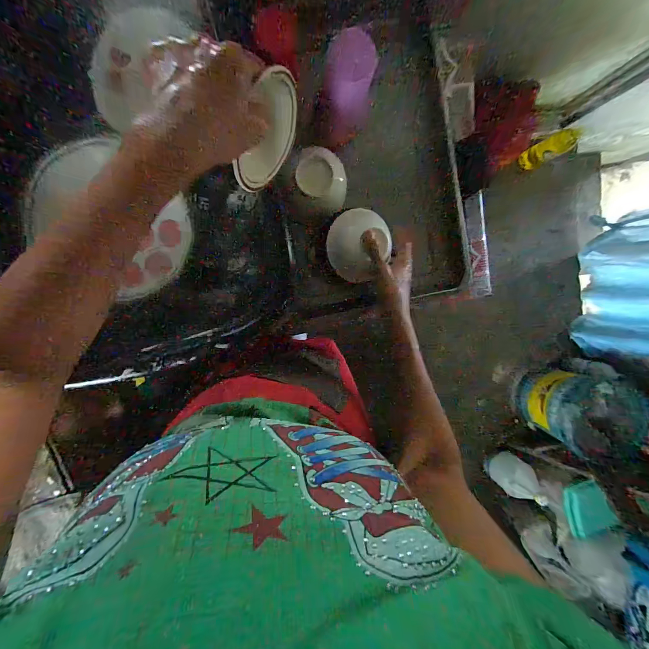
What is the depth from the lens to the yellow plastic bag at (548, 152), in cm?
132.3
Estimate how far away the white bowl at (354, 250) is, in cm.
46.2
